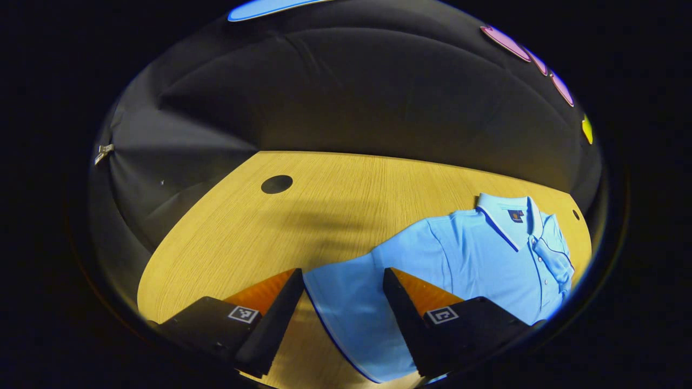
Judging by depth only, is the spot at pixel (426, 83) nearer to the viewer than the spot at pixel (461, 136)? Answer yes or no.

yes

In this photo, does the spot at pixel (263, 303) lie less than 200 mm from the point the shot was taken from? Answer yes or no.

yes

Range to the spot at pixel (223, 154)? Give it in millimeters. Tell me briefly.

The depth of the spot at pixel (223, 154) is 306 mm.

How far does the camera sit from the spot at pixel (421, 141)? Give it in millimeters. Tell me briefly.

The distance from the camera to the spot at pixel (421, 141) is 267 mm.

